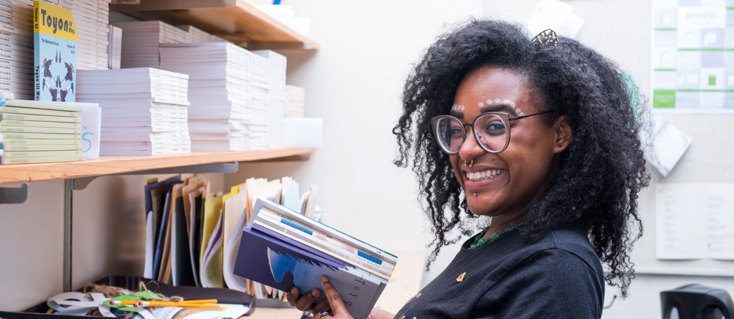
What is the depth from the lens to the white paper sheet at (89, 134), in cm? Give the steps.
Opposite edges: (89, 103), (94, 159)
Real span across the line of sight: about 10.7 cm
Span in the image = sqrt((94 - 89)^2 + (159 - 103)^2) = 56 px
Focal length: about 580 px
Distance = focal length * real span / span in the image = 580 * 10.7 / 56 = 110.8 cm
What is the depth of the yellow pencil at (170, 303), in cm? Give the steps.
Opposite edges: (106, 303), (216, 303)
Real span across the line of sight: about 28.2 cm
Span in the image = 216 - 106 = 110 px
Distance = focal length * real span / span in the image = 580 * 28.2 / 110 = 148.7 cm
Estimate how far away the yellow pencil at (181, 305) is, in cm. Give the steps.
Opposite edges: (133, 304), (219, 305)
Real span across the line of sight: about 22.8 cm
Span in the image = sqrt((219 - 133)^2 + (305 - 304)^2) = 86 px
Distance = focal length * real span / span in the image = 580 * 22.8 / 86 = 153.8 cm
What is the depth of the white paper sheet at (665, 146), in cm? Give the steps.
Opposite edges: (650, 116), (690, 145)
Real span across the line of sight: about 21.1 cm
Span in the image = sqrt((690 - 650)^2 + (145 - 116)^2) = 49 px
Distance = focal length * real span / span in the image = 580 * 21.1 / 49 = 249.8 cm
